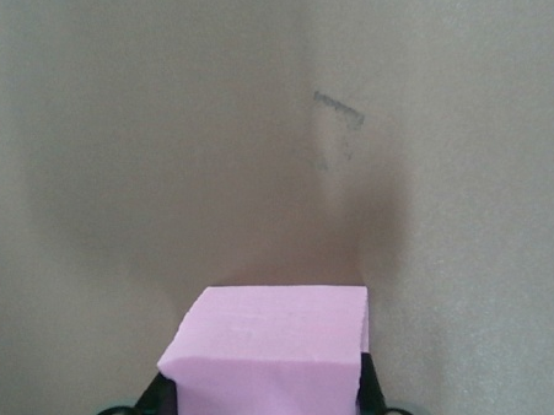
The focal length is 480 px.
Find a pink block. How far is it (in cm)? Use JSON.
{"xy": [262, 361], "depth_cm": 12.3}
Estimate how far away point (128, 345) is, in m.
0.196
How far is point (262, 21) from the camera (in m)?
0.167
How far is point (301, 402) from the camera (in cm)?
12.3
